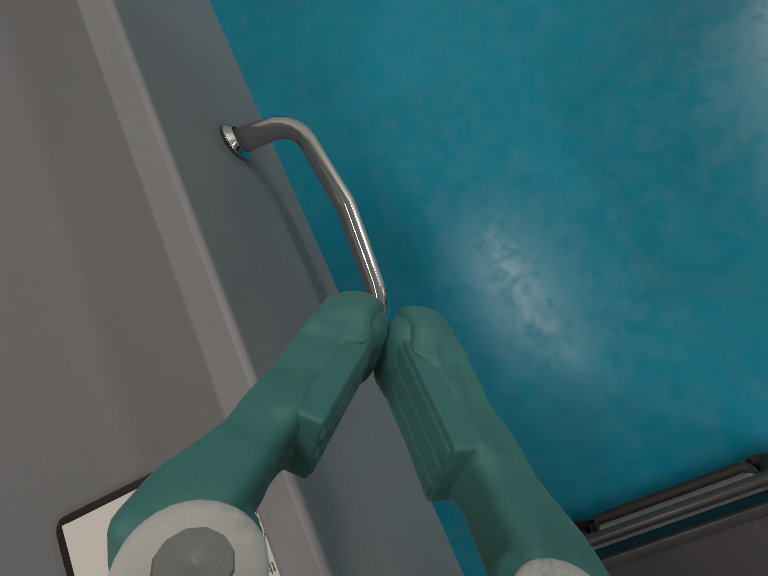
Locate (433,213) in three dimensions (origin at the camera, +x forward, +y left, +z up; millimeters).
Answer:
(1024, -105, 158)

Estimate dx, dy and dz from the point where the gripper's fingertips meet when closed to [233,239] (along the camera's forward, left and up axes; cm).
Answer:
(7.8, 6.2, 3.1)

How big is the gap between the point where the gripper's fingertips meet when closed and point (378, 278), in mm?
93

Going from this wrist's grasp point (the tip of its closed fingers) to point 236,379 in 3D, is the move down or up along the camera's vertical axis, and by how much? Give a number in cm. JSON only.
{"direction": "down", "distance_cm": 2.1}

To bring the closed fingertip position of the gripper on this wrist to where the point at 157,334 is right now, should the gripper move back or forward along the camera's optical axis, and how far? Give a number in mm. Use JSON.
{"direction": "forward", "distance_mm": 196}

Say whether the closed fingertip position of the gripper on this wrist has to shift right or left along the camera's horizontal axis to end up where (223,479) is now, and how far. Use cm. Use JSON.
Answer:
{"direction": "left", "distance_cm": 2.2}

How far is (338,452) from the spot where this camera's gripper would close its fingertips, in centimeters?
9.1

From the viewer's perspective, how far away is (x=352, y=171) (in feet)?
3.590

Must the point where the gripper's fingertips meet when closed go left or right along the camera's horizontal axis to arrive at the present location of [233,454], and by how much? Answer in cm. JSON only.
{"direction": "left", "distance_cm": 2.2}

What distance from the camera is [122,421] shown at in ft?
1.051

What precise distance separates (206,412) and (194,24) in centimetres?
23.4

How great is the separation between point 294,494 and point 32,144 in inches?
14.66

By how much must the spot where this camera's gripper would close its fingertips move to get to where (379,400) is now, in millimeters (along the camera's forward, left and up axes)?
(138, 2, -49)

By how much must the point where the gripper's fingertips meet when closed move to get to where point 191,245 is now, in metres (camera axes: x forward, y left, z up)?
(0.057, 0.071, 0.027)

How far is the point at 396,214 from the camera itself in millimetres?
1050

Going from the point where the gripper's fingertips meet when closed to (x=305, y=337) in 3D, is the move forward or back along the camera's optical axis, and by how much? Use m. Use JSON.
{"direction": "back", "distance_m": 0.022}

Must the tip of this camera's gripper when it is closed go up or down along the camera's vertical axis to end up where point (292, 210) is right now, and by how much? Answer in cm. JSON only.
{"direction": "up", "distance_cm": 5.7}

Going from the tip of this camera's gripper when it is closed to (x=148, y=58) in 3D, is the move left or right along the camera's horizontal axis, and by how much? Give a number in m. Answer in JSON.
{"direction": "left", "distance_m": 0.102}

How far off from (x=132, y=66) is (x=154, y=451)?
23.0cm

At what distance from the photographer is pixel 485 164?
1000mm
